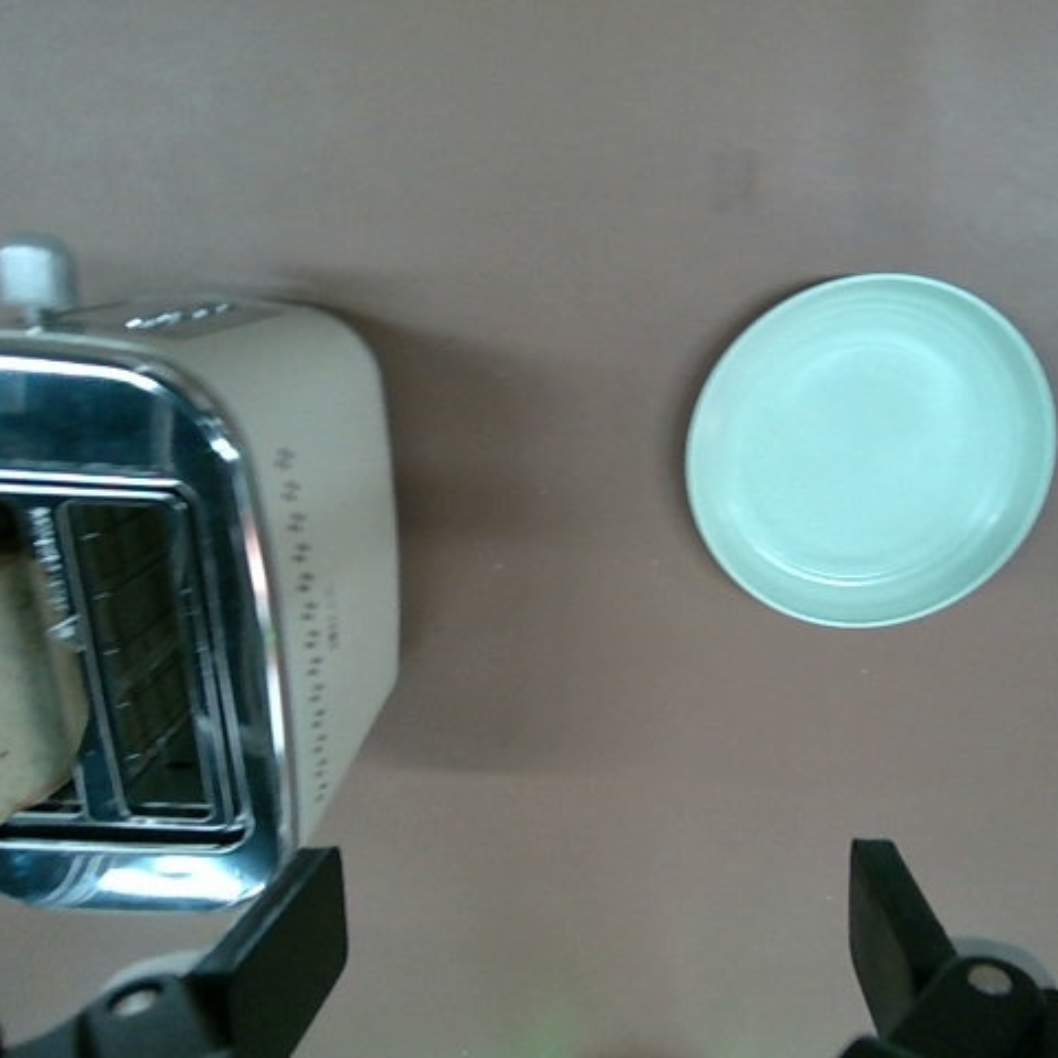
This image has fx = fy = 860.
### If a printed copy of the photo were rotated by 180 degrees once, where would the toaster be, right or left? Answer in JSON.
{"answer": "right"}

### If only the right half of the picture were blacked out, would the toaster be mostly blacked out too? Answer in JSON.
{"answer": "no"}

